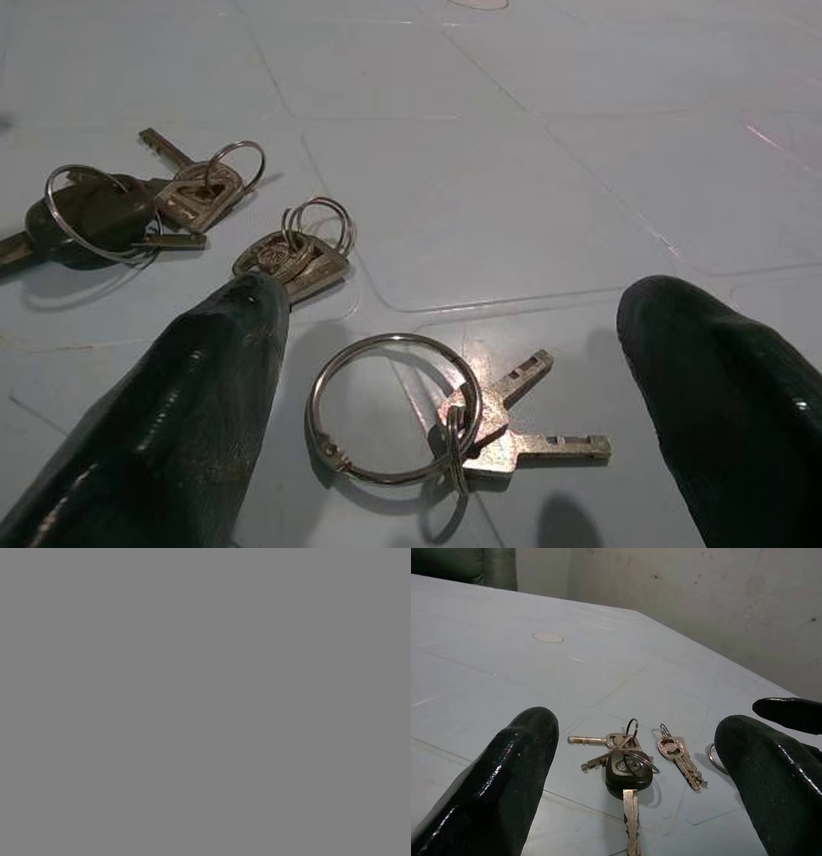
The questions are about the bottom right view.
Input: From this vantage point, how far off is the black-headed key at x=625, y=773 in metres? No need to be exact.
Output: About 0.18 metres.
Input: Which lies at the greater depth: pixel x=573, y=795 or pixel x=598, y=615?
Output: Pixel x=598, y=615.
Input: Give me the direct distance from pixel x=573, y=795 to the black-headed key at x=625, y=773. In metres, please. No need to be exact.
Output: About 0.04 metres.
